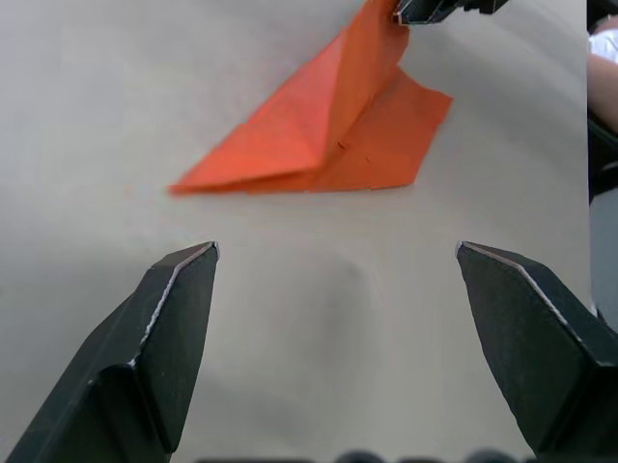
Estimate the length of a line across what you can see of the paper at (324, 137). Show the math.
Physical span: about 6.4 cm
Endpoints: (278, 89), (372, 188)
Span in the image = sqrt((372 - 278)^2 + (188 - 89)^2) = 137 px
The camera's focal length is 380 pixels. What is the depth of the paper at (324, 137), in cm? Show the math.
Distance = focal length * physical span / span in the image = 380 * 6.4 / 137 = 17.8 cm
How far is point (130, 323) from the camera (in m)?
0.062
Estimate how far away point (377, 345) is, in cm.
13.3
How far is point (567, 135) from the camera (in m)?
0.267
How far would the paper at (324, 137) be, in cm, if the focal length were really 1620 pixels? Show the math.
Distance = focal length * physical span / span in the image = 1620 * 6.4 / 137 = 75.7 cm
